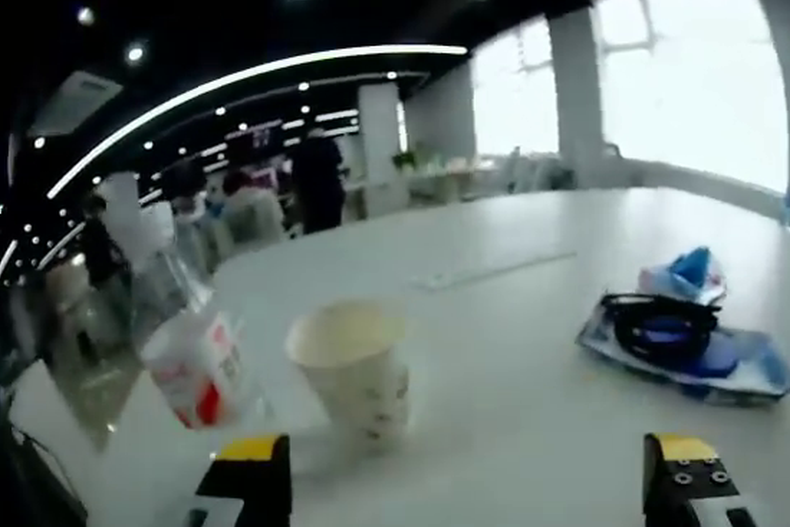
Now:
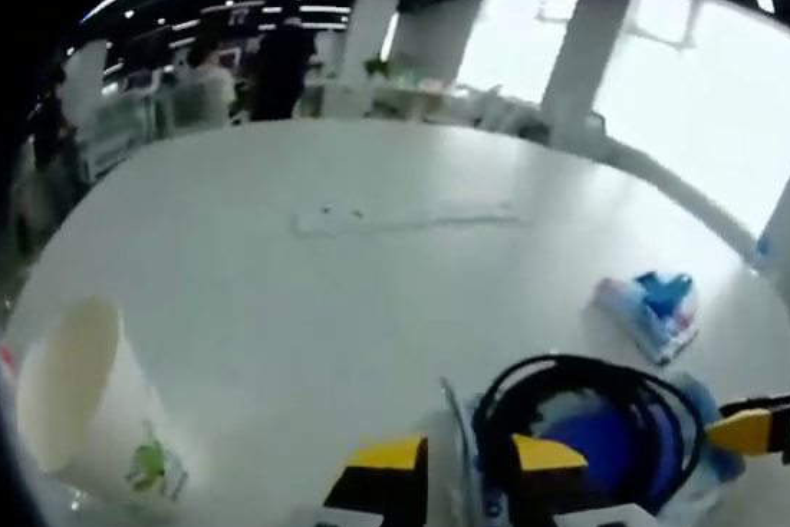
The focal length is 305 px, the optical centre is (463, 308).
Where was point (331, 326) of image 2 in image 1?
[475, 330]
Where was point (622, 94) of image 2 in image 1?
[623, 114]
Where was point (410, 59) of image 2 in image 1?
[428, 144]
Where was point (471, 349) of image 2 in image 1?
[565, 325]
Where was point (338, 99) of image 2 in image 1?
[378, 198]
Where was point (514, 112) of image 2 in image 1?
[540, 167]
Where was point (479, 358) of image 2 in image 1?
[571, 328]
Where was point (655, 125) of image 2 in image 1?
[662, 132]
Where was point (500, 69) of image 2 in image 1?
[512, 131]
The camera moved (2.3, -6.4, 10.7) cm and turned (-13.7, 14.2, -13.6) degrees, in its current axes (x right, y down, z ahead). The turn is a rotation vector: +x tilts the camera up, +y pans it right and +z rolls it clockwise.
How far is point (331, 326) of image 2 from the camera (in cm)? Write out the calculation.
Same point in image 1: (475, 330)
Lens distortion: too large to triangulate
Depth by eye ~ 17.0 cm
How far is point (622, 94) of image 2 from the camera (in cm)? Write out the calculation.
Same point in image 1: (623, 114)
Lens distortion: too large to triangulate
Depth by eye ~ 181.9 cm
